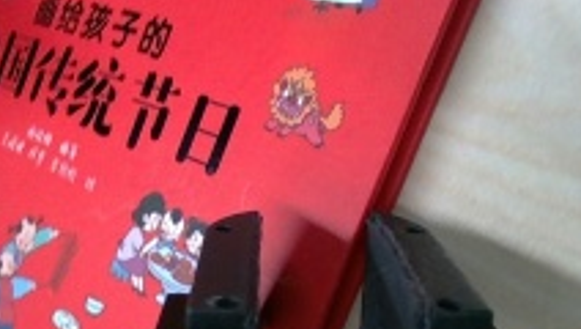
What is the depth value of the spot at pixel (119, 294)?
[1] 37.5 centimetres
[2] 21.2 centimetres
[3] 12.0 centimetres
3
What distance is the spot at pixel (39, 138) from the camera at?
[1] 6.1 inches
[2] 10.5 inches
1
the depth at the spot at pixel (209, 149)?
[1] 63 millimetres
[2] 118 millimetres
2
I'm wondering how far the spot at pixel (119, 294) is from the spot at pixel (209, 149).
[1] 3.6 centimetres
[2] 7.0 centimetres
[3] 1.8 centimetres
1
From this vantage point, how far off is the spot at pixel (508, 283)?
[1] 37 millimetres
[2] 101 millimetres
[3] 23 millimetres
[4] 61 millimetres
2
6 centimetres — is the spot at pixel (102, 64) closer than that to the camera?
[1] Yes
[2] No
2
